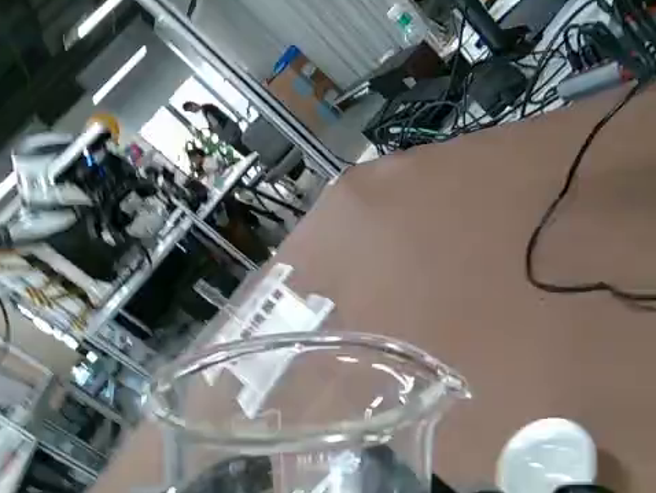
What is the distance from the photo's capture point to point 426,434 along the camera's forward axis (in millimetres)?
117

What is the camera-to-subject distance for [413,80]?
117.7cm

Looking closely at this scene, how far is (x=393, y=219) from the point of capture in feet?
2.928

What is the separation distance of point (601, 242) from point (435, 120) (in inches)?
23.96

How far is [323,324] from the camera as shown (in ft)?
2.694

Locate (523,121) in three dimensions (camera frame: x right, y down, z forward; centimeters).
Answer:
(28.4, -18.1, 76.1)

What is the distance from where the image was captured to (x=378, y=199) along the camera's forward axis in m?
1.014

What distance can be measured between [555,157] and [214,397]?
579mm

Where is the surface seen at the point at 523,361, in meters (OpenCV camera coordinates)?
(0.165, 0.097, 0.439)

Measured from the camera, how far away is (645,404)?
330 mm

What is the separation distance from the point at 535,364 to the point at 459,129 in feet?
1.967

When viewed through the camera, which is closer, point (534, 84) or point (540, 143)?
point (540, 143)

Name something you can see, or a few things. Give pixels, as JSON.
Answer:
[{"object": "empty clear glass beaker", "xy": [309, 433]}]

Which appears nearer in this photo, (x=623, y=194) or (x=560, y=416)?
(x=560, y=416)

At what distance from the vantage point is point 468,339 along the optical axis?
0.518 meters

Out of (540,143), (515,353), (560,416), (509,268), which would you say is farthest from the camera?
(540,143)

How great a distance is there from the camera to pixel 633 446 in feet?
1.044
